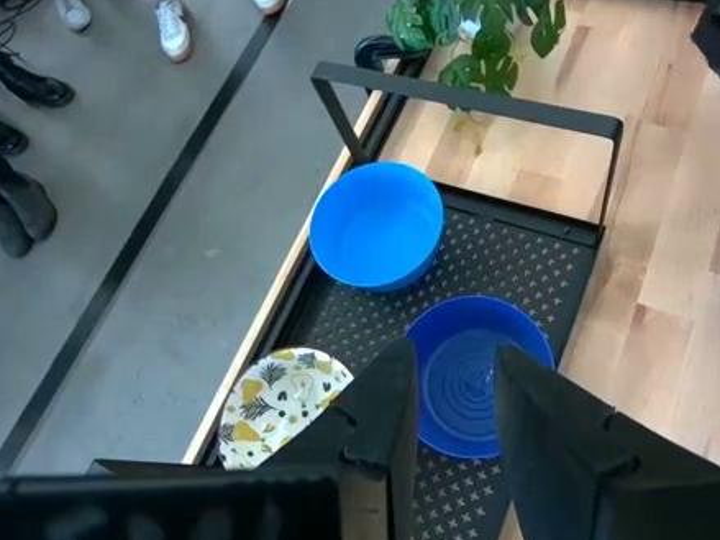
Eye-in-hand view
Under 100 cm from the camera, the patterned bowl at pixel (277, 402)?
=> yes
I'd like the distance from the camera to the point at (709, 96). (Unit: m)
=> 0.450 m
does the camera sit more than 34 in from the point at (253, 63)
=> yes
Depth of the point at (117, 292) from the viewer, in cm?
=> 170.9 cm
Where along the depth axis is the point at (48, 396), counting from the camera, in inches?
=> 64.9 in
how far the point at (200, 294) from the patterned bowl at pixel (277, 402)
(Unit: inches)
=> 48.0 in
